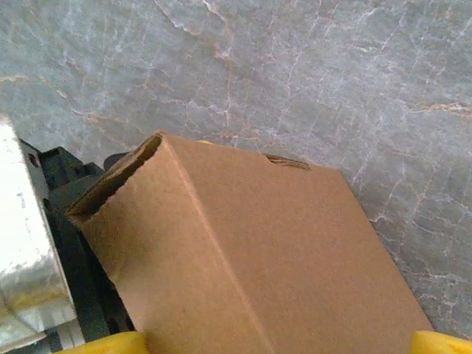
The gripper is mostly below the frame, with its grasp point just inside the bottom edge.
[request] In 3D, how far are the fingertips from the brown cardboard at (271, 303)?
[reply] 1.8 cm
